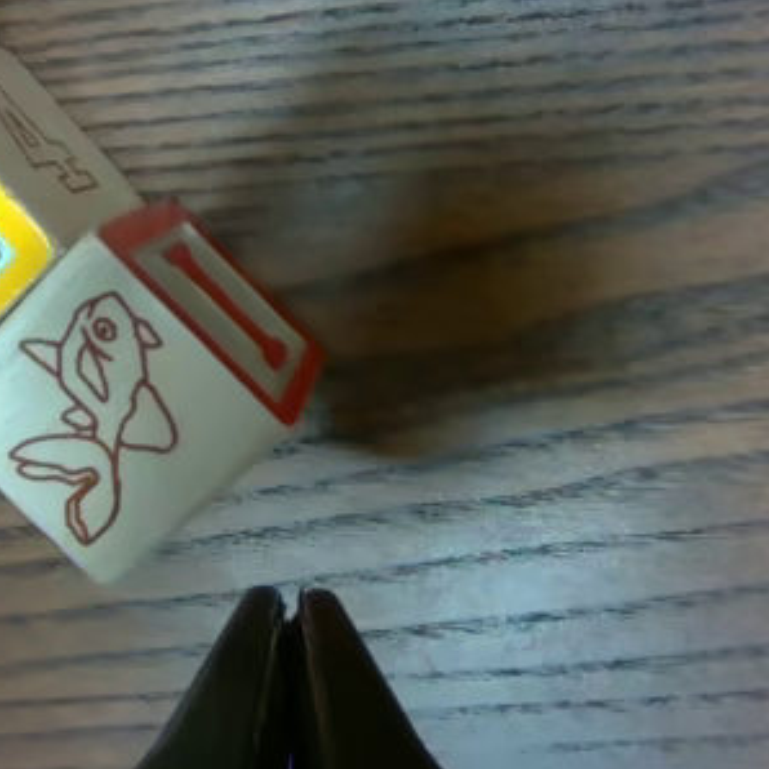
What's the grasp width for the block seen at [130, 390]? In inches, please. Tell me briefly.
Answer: From the image, the width of the block seen at [130, 390] is estimated at 1.5 inches.
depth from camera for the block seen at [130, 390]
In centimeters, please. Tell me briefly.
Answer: Measured from the camera, the block seen at [130, 390] is 8.9 centimeters away.
